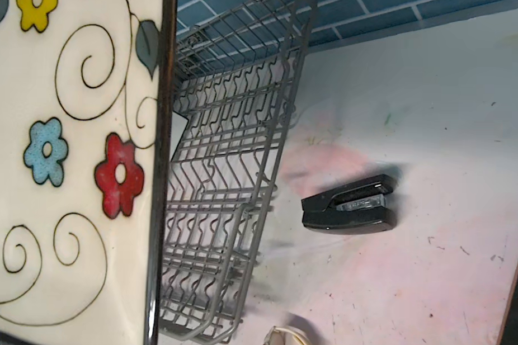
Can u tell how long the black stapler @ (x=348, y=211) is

approx. 89 millimeters

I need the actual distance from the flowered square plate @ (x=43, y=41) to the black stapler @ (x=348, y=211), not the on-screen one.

approx. 296 millimeters

